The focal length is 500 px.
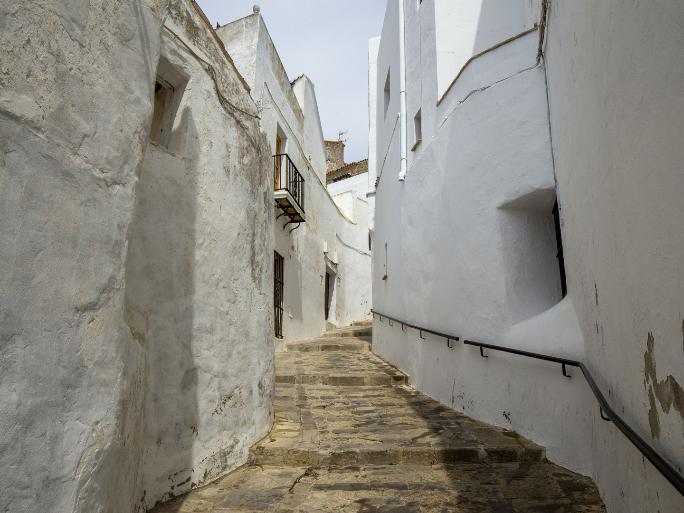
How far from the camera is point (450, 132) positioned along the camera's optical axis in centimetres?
560

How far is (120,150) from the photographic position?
224 centimetres

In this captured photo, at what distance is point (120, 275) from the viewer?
2166 millimetres

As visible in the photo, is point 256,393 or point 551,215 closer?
point 256,393

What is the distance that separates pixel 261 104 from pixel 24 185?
8256mm

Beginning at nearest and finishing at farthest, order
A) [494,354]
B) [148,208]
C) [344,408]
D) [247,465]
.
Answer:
1. [148,208]
2. [247,465]
3. [494,354]
4. [344,408]

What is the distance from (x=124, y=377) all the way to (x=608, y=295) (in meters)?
2.50

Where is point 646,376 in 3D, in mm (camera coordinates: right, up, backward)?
(1350, -533, -2181)

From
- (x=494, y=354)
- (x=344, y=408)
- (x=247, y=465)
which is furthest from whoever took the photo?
(x=344, y=408)

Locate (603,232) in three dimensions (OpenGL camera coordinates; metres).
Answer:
(1.46, 0.13, -2.75)

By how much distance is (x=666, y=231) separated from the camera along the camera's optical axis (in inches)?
72.4

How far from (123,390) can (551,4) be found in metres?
4.15

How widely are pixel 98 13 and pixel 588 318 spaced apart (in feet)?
10.6

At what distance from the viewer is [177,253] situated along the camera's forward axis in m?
3.30

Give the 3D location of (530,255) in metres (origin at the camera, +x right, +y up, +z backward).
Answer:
(1.74, 0.01, -4.59)

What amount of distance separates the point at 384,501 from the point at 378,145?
8590 mm

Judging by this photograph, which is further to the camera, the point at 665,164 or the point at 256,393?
the point at 256,393

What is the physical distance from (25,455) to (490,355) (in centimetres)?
379

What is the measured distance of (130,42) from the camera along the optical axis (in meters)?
2.37

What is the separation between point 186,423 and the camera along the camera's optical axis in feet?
10.6

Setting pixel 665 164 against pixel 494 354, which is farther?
pixel 494 354

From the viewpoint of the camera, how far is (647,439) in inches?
85.9

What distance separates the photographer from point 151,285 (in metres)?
3.09
